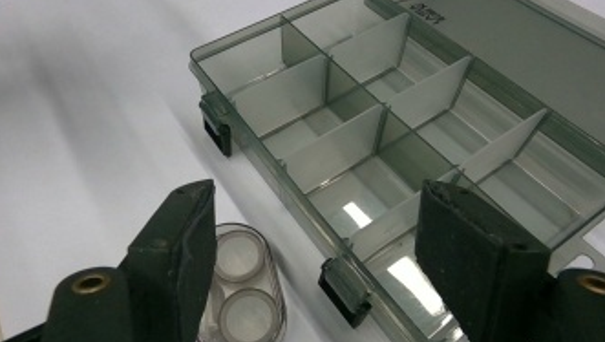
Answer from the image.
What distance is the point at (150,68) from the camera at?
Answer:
28.3 centimeters
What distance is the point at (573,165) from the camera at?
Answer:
20.8 centimeters
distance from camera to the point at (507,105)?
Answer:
22.3 centimeters
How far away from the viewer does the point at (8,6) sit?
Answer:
33.0 centimeters
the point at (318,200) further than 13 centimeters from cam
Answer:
Yes
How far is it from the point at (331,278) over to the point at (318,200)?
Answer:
5.9 centimeters
